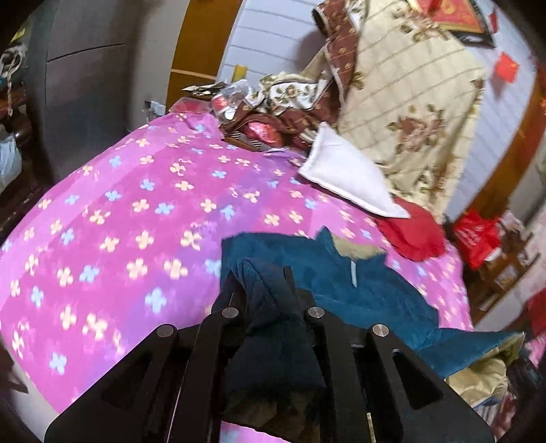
**From where the camera stands, is the surface at x=100, y=285 or the surface at x=209, y=161 closer?**
The surface at x=100, y=285

**Estimate how far from the lens the white pillow near x=345, y=177 is. No need to be exact.**
26 inches

**In this picture, how far from the camera is the pink flowered bed cover near x=137, y=221? No need to be exact.**
14 inches

**what is distance between the surface at x=336, y=74 and the pink flowered bed cover near x=137, y=221
No need to be exact.**
33 inches

**Along the viewing direction, how far away is the cream flowered quilt near x=408, y=102? No need to be exact.**
26 inches

**Which is nearer to the camera, would you say: the surface at x=358, y=89 or the red cushion near x=412, y=231?**
The red cushion near x=412, y=231

**What's nearer the camera in this picture, the surface at x=219, y=105 or the surface at x=336, y=74?**
The surface at x=336, y=74

